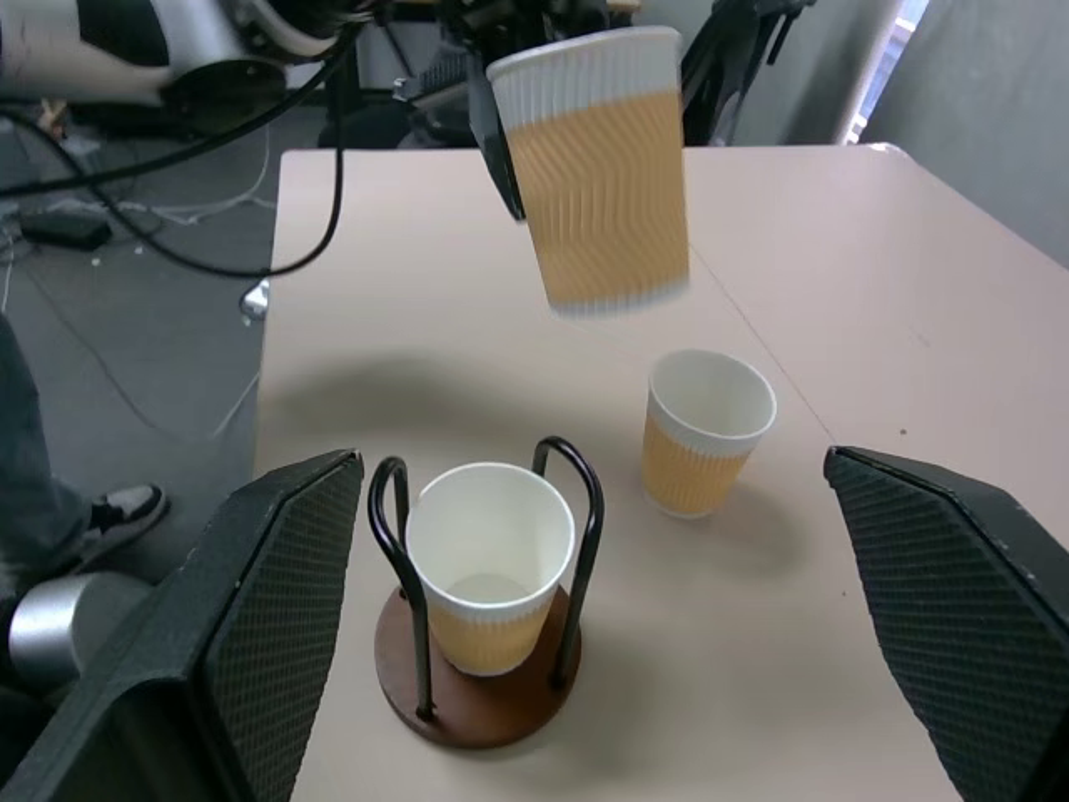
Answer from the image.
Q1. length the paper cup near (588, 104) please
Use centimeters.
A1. 9.1 cm

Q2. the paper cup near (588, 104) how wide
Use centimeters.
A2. 5.9 cm

